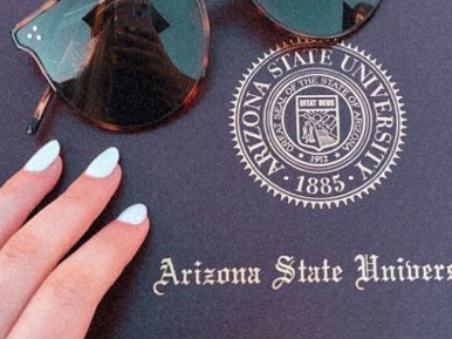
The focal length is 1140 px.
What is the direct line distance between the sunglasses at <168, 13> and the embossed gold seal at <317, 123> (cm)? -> 6.7 centimetres.
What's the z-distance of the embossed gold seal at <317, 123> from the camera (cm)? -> 40.4 centimetres.
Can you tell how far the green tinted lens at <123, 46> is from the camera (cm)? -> 40.9 centimetres.
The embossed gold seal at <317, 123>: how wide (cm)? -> 6.2 centimetres.
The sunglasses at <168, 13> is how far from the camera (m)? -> 0.409 metres.
